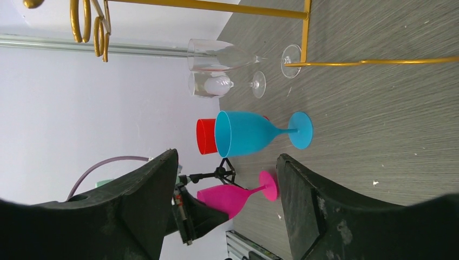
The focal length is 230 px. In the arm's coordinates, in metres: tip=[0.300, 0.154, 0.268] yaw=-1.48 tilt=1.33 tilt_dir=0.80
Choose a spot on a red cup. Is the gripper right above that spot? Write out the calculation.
Red cup: pixel (204, 124)
Going straight down, the gripper lands at: (456, 143)
Error right in the picture ≈ -0.362 m
Error up in the picture ≈ 0.010 m
Picture right, in the arm's axes = (cos(yaw), sin(yaw)) = (cos(-1.48), sin(-1.48)) = (0.091, -0.996)
Picture up, in the arm's axes = (-sin(yaw), cos(yaw)) = (0.996, 0.091)
Move = error right × picture right + error up × picture up = -0.362 × (0.091, -0.996) + 0.010 × (0.996, 0.091) = (-0.023, 0.361) m
Goal = tip + move = (0.300, 0.154) + (-0.023, 0.361) = (0.277, 0.515) m
Length of the move = √((-0.023)² + 0.361²) = 0.362 m
Lined up (within 0.02 m)? 0.362 ≥ 0.02, so no
